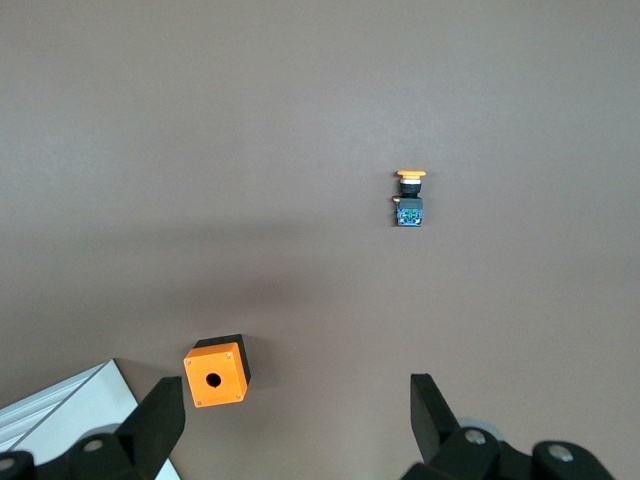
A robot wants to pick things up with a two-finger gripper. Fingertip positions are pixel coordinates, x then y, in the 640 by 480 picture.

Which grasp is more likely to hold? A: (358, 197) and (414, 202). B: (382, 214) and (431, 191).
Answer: B

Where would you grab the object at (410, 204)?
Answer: [[387, 196], [427, 199]]

